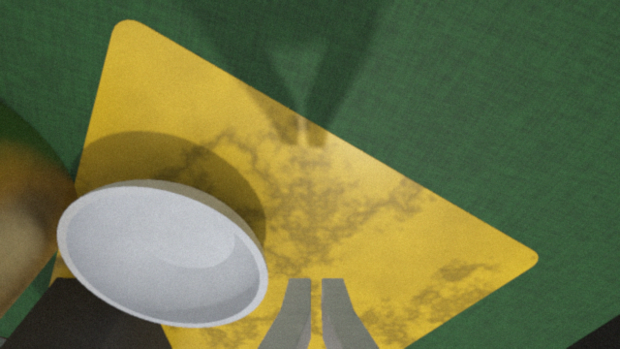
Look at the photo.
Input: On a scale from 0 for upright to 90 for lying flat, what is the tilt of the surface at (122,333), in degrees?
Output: 0°
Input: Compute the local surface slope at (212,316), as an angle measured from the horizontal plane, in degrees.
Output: 74°
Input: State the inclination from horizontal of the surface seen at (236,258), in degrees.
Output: 39°
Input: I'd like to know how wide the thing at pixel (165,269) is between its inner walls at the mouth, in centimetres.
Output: 10cm
